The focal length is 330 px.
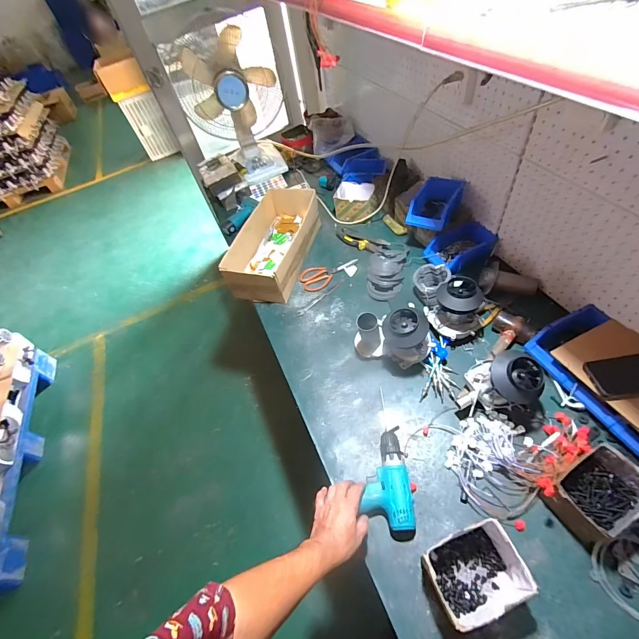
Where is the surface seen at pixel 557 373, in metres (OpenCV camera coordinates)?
(0.547, 0.125, 0.766)

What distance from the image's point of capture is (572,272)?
2.687 feet

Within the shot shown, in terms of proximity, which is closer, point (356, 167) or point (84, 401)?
point (356, 167)

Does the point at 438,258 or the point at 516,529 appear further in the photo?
the point at 438,258

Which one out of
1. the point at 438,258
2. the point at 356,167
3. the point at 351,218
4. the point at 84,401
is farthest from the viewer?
the point at 84,401

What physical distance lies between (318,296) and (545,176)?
2.167ft

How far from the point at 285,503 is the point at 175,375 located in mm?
940

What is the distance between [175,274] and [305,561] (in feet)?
7.36

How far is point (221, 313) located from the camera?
6.668 feet

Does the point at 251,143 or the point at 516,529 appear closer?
the point at 516,529

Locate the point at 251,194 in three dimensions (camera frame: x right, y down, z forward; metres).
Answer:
(-0.308, -0.561, 1.500)

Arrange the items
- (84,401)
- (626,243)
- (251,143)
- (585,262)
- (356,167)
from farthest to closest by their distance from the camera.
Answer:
1. (84,401)
2. (251,143)
3. (356,167)
4. (585,262)
5. (626,243)

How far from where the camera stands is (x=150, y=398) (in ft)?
5.93

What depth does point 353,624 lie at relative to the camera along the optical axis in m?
1.06

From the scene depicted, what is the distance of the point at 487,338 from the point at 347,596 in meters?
0.97

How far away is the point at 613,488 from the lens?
2.023 feet

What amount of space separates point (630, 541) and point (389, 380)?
51.8 cm

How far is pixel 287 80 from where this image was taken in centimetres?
189.3

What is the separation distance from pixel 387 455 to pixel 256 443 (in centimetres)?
100.4

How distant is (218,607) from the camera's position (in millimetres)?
298

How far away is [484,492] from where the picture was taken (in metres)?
0.68

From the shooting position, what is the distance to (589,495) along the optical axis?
24.26 inches

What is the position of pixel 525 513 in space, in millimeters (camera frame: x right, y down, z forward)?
(402, 379, 650)
